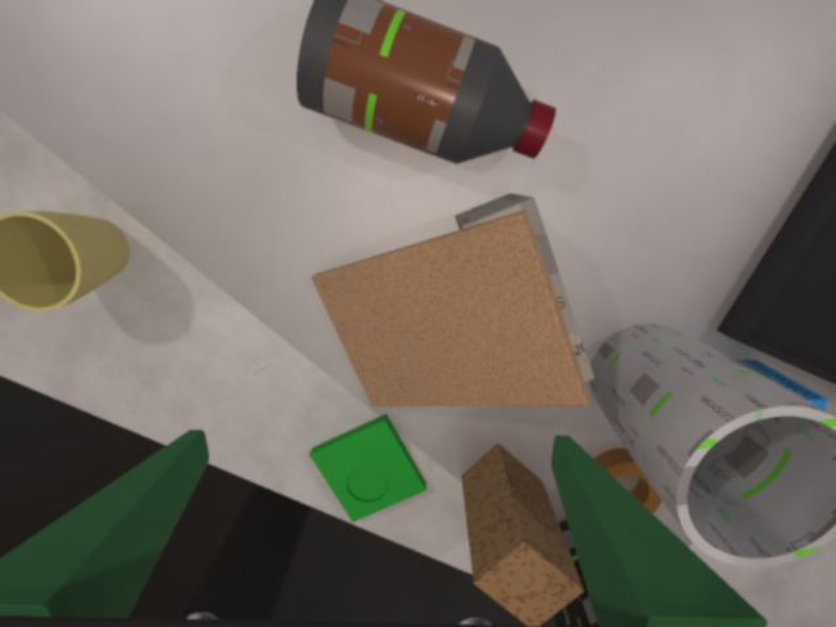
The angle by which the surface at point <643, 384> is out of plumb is 2 deg.
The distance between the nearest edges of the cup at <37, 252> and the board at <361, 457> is 18 cm.
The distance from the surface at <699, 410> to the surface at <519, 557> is 13 cm.
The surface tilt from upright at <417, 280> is 54 deg.
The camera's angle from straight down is 16 deg.
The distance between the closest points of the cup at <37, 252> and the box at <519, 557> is 28 cm.
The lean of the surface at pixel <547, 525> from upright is 0 deg.
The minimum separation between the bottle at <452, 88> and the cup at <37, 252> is 15 cm.
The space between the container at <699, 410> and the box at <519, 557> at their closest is 7 cm.
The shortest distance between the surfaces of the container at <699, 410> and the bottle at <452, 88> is 14 cm.
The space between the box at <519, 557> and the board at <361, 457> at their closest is 3 cm.
